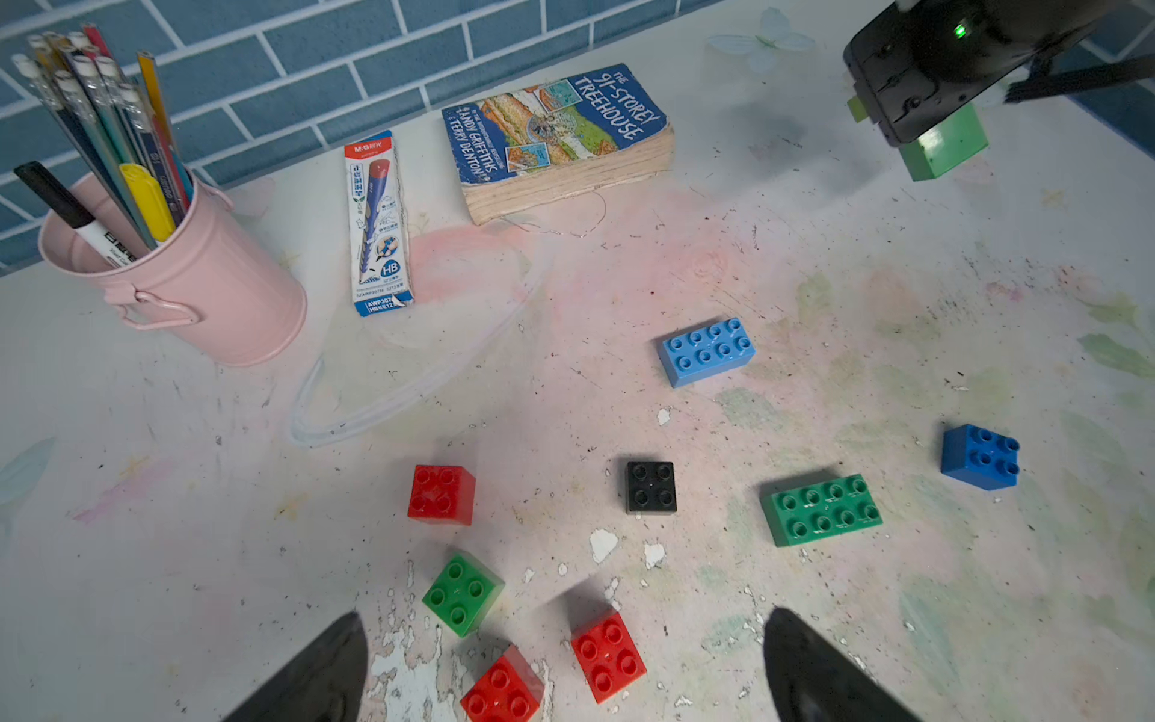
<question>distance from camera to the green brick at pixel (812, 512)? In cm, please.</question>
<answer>It's 26.6 cm away.</answer>
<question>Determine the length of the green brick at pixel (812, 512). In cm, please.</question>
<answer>6.8 cm end to end.</answer>
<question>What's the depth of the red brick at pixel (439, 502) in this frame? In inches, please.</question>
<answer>About 10.1 in.</answer>
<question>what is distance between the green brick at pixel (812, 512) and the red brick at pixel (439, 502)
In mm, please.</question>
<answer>I get 242 mm.</answer>
